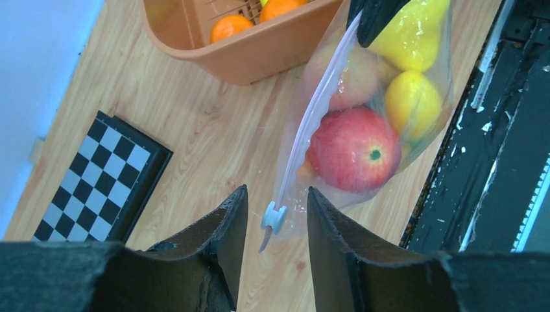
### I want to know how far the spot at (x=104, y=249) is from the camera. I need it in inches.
1.3

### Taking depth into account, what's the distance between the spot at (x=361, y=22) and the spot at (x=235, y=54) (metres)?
0.224

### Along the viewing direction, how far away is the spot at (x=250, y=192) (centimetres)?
46.3

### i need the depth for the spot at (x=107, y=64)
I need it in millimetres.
566

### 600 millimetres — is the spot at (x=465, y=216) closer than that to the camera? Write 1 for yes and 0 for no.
1

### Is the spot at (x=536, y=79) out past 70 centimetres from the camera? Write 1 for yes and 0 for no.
0

